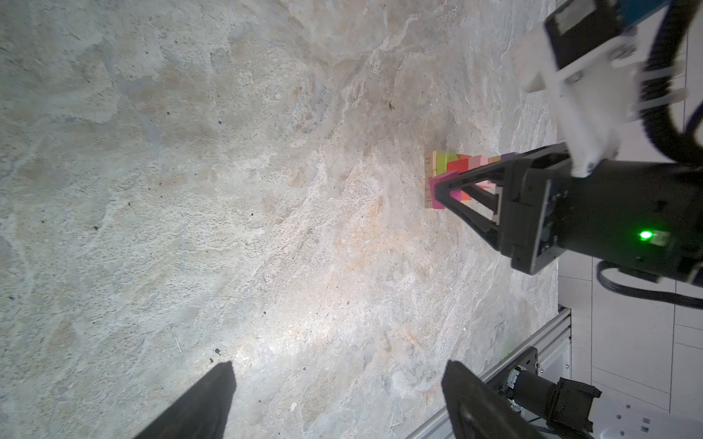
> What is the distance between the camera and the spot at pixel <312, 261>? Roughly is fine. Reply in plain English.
The range from the camera to the spot at pixel <312, 261> is 27 cm.
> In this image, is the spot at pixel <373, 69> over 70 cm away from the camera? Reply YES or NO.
NO.
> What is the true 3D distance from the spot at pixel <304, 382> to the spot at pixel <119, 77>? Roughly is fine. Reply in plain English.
The direct distance between the spot at pixel <304, 382> and the spot at pixel <119, 77> works out to 30 cm.
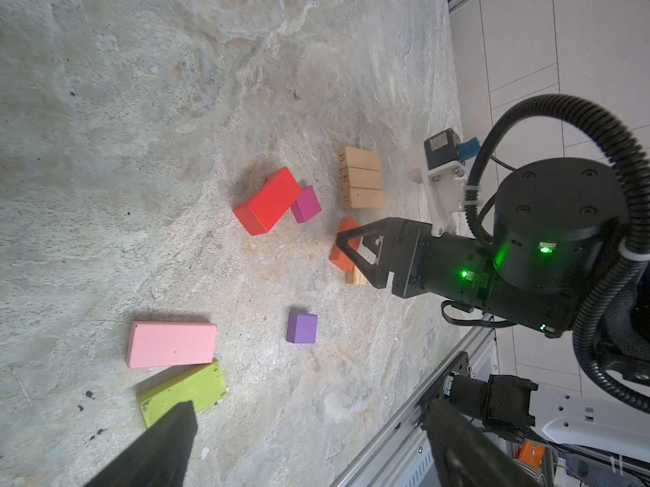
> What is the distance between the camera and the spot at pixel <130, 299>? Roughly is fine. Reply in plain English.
The range from the camera to the spot at pixel <130, 299> is 19 cm.
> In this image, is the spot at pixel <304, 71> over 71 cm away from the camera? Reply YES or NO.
NO.
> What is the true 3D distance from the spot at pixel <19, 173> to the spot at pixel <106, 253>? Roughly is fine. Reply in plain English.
The direct distance between the spot at pixel <19, 173> and the spot at pixel <106, 253> works out to 6 cm.
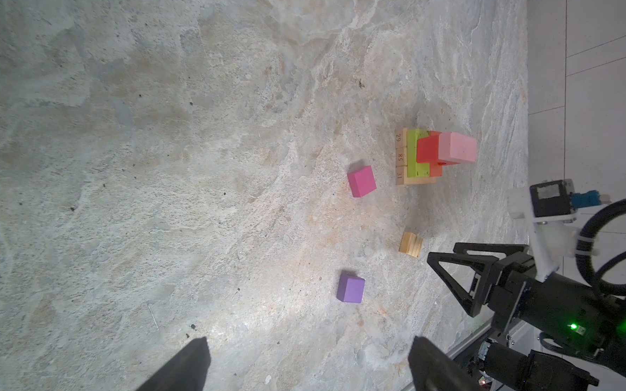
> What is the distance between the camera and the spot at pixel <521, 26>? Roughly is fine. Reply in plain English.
The range from the camera to the spot at pixel <521, 26> is 55 cm.
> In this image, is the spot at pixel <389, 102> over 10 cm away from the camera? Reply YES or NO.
YES.
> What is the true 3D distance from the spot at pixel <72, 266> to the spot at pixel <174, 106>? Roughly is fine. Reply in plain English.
The direct distance between the spot at pixel <72, 266> and the spot at pixel <174, 106> works out to 14 cm.
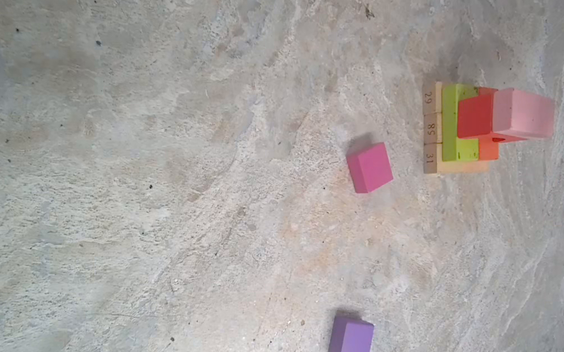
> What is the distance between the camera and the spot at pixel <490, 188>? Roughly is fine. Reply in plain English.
The range from the camera to the spot at pixel <490, 188> is 40 cm.
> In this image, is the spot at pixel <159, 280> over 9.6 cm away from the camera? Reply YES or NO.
YES.
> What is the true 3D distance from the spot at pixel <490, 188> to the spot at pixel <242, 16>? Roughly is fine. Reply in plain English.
The direct distance between the spot at pixel <490, 188> and the spot at pixel <242, 16> works out to 30 cm.
